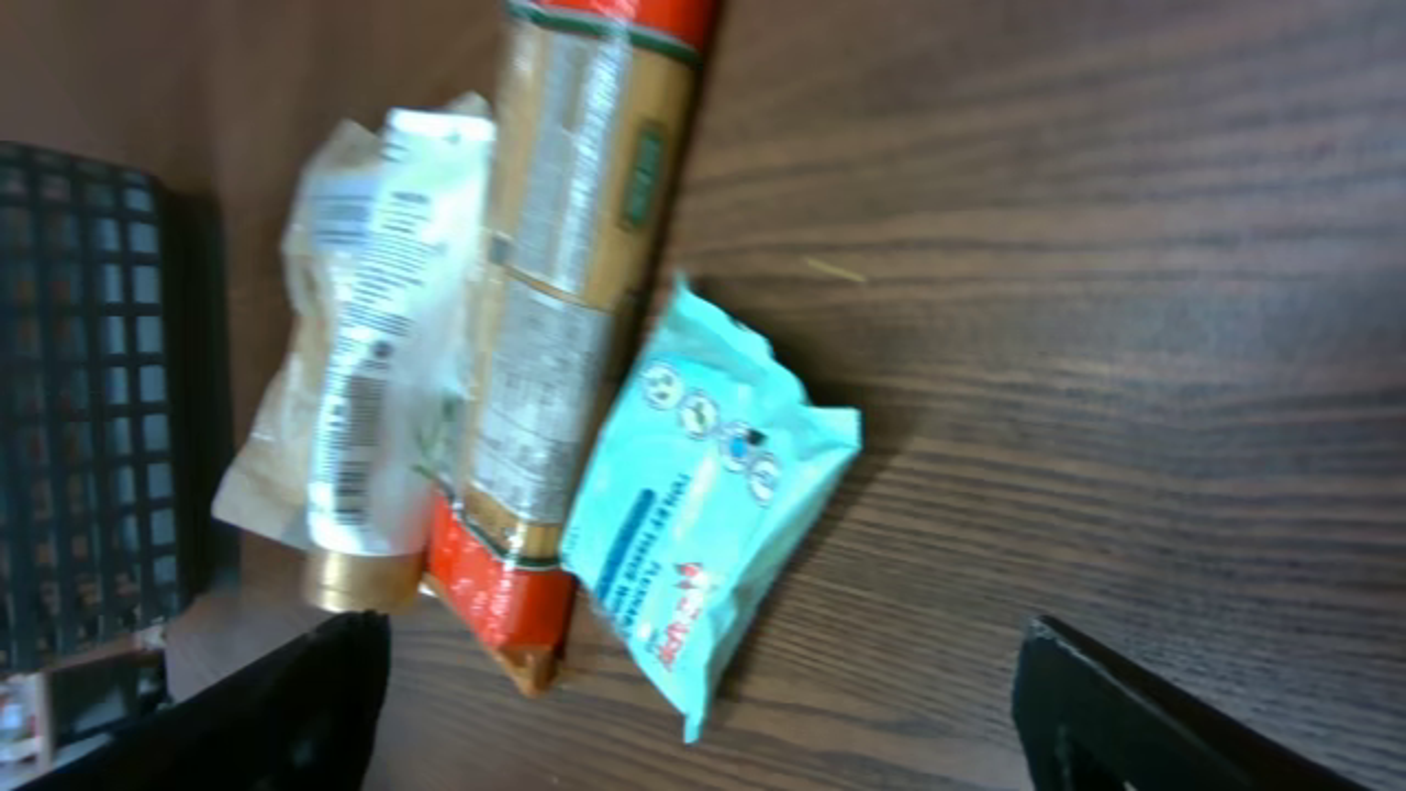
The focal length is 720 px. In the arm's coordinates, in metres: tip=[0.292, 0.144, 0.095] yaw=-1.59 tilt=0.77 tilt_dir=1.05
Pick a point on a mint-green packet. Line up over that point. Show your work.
Mint-green packet: pixel (719, 460)
Where the gripper would land: (979, 504)
Error right in the picture ≈ -0.063 m
Error up in the picture ≈ 0.007 m
Picture right, in the arm's axes = (cos(yaw), sin(yaw)) = (cos(-1.59), sin(-1.59)) = (-0.019, -1.000)
Picture up, in the arm's axes = (-sin(yaw), cos(yaw)) = (1.000, -0.019)
Move = error right * picture right + error up * picture up = -0.063 * (-0.019, -1.000) + 0.007 * (1.000, -0.019) = (0.008, 0.063) m
Goal = tip + move = (0.292, 0.144) + (0.008, 0.063) = (0.300, 0.207) m
Length of the move = sqrt(0.008^2 + 0.063^2) = 0.064 m
Already lined up (within 0.02 m)? 0.064 >= 0.02, so no
